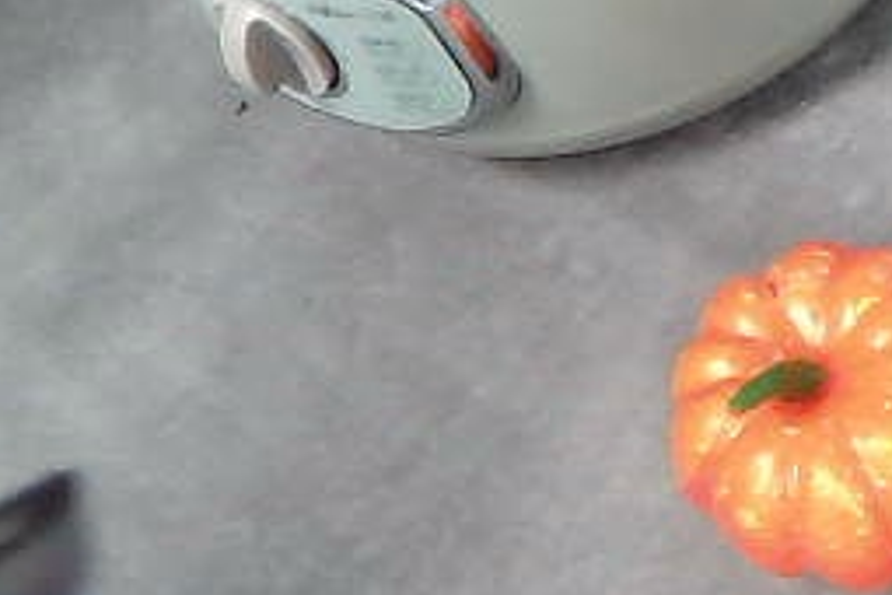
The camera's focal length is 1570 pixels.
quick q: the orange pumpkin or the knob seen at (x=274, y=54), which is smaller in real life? knob
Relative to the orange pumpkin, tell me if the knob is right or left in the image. left
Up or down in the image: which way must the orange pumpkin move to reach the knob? up
